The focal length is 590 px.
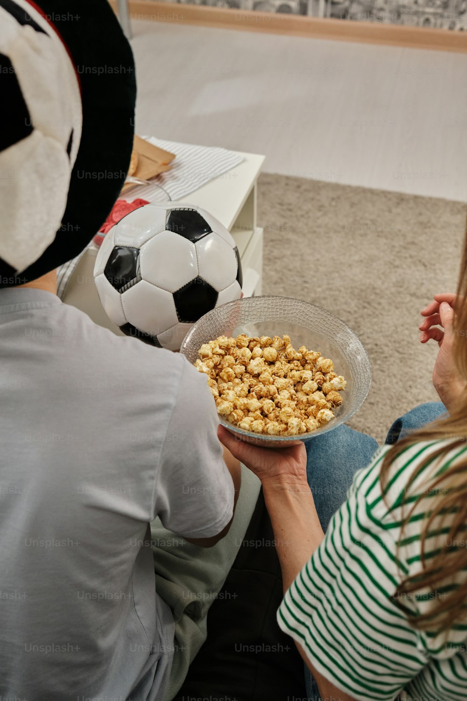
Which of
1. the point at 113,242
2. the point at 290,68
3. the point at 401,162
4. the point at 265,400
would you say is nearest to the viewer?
the point at 265,400

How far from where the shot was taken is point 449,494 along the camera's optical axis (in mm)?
510

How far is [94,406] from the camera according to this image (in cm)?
53

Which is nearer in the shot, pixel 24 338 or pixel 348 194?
pixel 24 338

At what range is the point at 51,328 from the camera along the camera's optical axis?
538mm

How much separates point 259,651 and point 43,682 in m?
0.31

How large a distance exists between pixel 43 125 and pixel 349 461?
2.49 ft

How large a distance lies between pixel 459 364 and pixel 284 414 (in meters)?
0.32

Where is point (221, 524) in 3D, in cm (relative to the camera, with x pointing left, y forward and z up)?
(1, 71, -21)

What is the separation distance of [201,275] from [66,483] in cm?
64

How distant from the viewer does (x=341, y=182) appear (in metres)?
2.50

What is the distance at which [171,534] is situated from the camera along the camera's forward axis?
0.90 metres

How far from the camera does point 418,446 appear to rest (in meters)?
0.56

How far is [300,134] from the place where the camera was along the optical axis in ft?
9.17

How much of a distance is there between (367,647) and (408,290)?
1.61 m

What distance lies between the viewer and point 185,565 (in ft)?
2.83

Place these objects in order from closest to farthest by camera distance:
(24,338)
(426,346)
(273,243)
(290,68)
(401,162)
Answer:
(24,338), (426,346), (273,243), (401,162), (290,68)

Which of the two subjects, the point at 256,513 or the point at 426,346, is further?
the point at 426,346

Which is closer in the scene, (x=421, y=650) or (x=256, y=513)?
(x=421, y=650)

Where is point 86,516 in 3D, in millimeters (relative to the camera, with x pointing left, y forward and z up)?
(132, 529, -148)

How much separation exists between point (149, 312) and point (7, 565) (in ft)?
2.05

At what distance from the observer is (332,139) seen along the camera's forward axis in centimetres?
276

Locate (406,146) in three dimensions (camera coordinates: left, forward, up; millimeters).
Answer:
(-796, 2719, 935)
